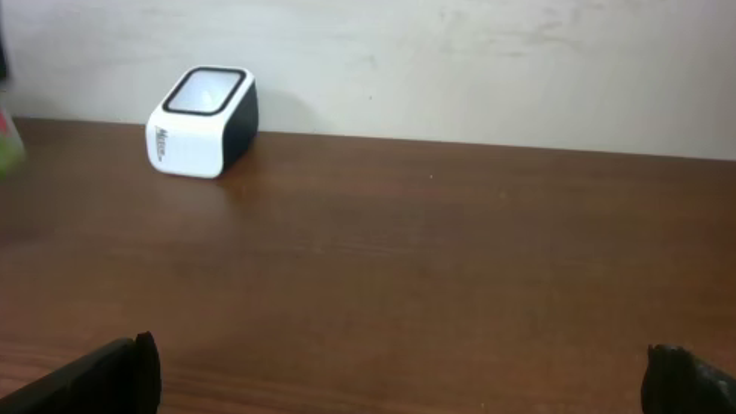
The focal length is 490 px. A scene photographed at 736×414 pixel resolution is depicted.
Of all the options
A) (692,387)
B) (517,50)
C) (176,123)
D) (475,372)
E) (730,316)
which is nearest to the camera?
(692,387)

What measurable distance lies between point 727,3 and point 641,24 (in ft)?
0.285

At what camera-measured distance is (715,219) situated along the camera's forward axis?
1.519 ft

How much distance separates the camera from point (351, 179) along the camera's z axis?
538 mm

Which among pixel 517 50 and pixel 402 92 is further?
pixel 402 92

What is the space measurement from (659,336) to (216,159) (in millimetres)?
431

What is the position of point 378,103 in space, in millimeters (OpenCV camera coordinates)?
(14, -130, 612)

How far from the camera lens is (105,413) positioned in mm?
86

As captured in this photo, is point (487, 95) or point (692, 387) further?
point (487, 95)

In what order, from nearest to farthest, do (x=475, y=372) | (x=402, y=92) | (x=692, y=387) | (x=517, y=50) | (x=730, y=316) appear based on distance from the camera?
(x=692, y=387)
(x=475, y=372)
(x=730, y=316)
(x=517, y=50)
(x=402, y=92)

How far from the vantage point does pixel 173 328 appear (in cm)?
34.6

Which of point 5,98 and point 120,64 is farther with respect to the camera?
point 5,98

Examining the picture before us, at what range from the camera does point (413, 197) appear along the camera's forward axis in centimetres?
50.1

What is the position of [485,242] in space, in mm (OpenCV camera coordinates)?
(105, 31, 434)

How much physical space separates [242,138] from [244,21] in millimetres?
145

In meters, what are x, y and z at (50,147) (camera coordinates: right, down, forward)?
(-0.388, -0.074, 0.610)

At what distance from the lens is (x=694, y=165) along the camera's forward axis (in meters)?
0.569

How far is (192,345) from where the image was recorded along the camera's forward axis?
0.334 meters

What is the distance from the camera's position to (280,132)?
650 mm

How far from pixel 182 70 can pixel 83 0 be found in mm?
138

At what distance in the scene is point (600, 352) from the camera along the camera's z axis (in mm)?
323

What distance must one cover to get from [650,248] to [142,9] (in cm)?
61.7

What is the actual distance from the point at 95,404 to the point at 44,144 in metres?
0.654
